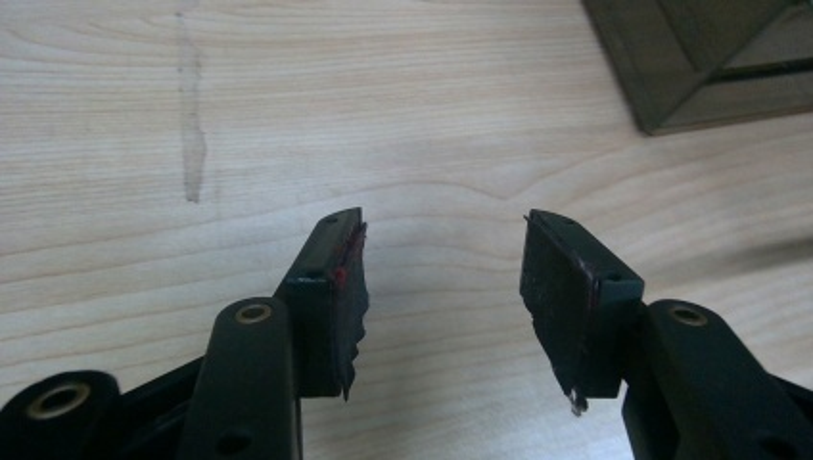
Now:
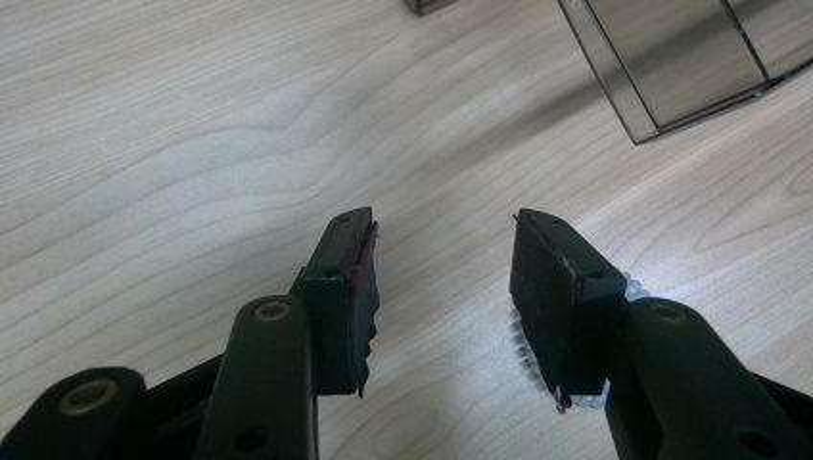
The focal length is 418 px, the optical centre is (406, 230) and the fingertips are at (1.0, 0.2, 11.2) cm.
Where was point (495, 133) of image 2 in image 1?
[703, 261]
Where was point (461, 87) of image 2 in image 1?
[674, 209]
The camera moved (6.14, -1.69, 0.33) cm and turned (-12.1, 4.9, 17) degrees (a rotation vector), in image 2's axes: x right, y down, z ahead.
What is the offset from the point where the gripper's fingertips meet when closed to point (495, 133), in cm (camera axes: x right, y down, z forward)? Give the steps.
In image 1: (703, 261)
Lens distortion: small
Corrected for the turn = (703, 261) rotated by (12.1, -4.9, -17) degrees = (643, 93)
Disparity in x = 643 - 495 = 148 px
Pixels from centre = 643 - 406 = 237 px
Depth = (focal length * move right - pixels from centre * move ahead) / disparity = (418 * 6.14 - 237 * 0.33) / 148 = (2566.52 - 78.21) / 148 = 2488.31 / 148 = 16.8 cm
Right of the camera = (x - centre x) * depth / focal length = (495 - 406) * 16.8 / 418 = 3.6 cm
Down from the camera = (y - centre y) * depth / focal length = (133 - 230) * 16.8 / 418 = -3.9 cm
Offset = (right, down, depth) - fingertips = (3.6, -3.9, 16.8) - (1.0, 0.2, 11.2) = (2.6, -4.1, 5.6) cm
Would closing now pinch that exact spot? no
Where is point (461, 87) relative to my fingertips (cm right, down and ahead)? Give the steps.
In image 1: (674, 209)
Lens distortion: small
Corrected for the turn = (674, 209) rotated by (12.1, -4.9, -17) degrees = (608, 49)
Disparity in x = 608 - 461 = 147 px
Pixels from centre = 608 - 406 = 202 px
Depth = (focal length * move right - pixels from centre * move ahead) / disparity = (418 * 6.14 - 202 * 0.33) / 147 = (2566.52 - 66.66) / 147 = 2499.86 / 147 = 17.0 cm
Right of the camera = (x - centre x) * depth / focal length = (461 - 406) * 17.0 / 418 = 2.2 cm
Down from the camera = (y - centre y) * depth / focal length = (87 - 230) * 17.0 / 418 = -5.8 cm
Offset = (right, down, depth) - fingertips = (2.2, -5.8, 17.0) - (1.0, 0.2, 11.2) = (1.2, -6.0, 5.8) cm
Would closing now pinch that exact spot? no
